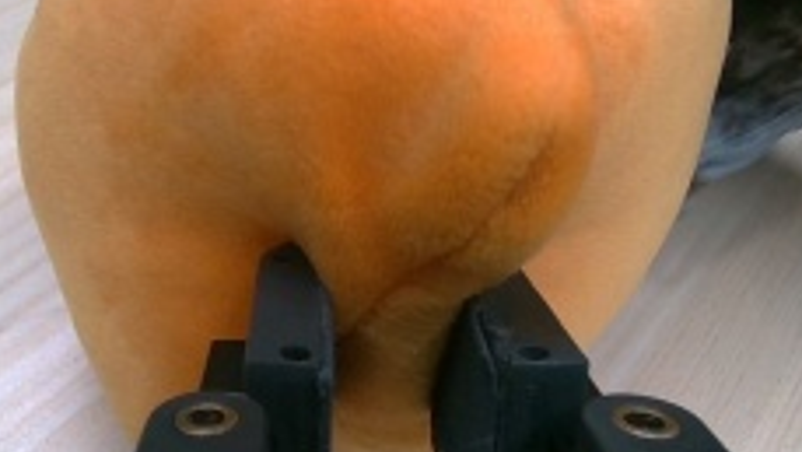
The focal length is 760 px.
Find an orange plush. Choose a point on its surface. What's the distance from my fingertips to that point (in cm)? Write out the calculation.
Where the fingertips would meet: at (380, 317), depth ≈ 11.4 cm
Orange plush: at (372, 47), depth ≈ 7.5 cm
Ahead = object depth − fingertip depth = 7.5 − 11.4 = -3.9 cm
Right of the fingertips ≈ -0.4 cm
Down from the fingertips ≈ -2.9 cm
Total distance = √(ahead² + right² + down²) = √((-3.9)² + (-0.4)² + (-2.9)²) = 4.9 cm
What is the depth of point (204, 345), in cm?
10.5
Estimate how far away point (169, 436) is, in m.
0.07
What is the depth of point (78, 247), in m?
0.10
